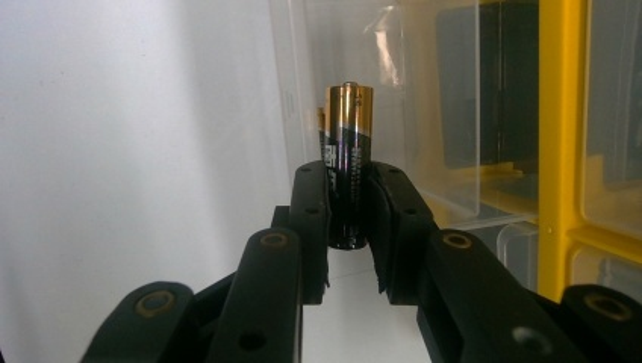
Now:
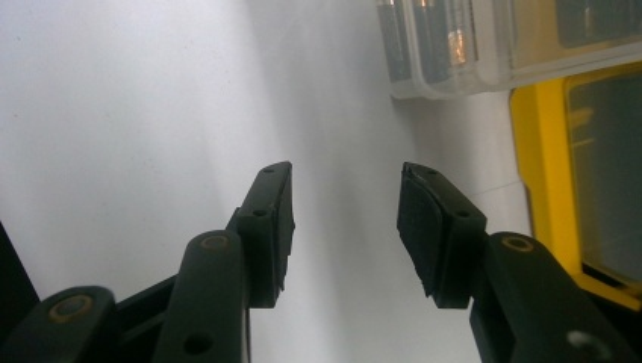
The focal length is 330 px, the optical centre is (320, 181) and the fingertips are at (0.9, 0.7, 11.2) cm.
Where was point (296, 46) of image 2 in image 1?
[238, 142]
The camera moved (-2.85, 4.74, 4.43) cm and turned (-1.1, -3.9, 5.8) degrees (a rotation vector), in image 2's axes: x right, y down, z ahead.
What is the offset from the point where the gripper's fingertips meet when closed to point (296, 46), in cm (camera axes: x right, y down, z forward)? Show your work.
Same point in image 1: (238, 142)
Lens distortion: small
Without the rotation = (238, 142) rotated by (1.1, 3.9, -5.8) degrees = (258, 143)
Disparity in y = 143 - 46 = 97 px
Pixels from centre = 143 - 181 = -38 px
Depth = (focal length * move down - pixels from centre * move ahead) / disparity = (330 * 4.74 - (-38) * 4.43) / 97 = (1564.2 - (-168.34)) / 97 = 1732.54 / 97 = 17.9 cm
Right of the camera = (x - centre x) * depth / focal length = (296 - 320) * 17.9 / 330 = -1.3 cm
Down from the camera = (y - centre y) * depth / focal length = (46 - 181) * 17.9 / 330 = -7.3 cm
Offset = (right, down, depth) - fingertips = (-1.3, -7.3, 17.9) - (0.9, 0.7, 11.2) = (-2.2, -8.0, 6.7) cm
Between the fingers? no
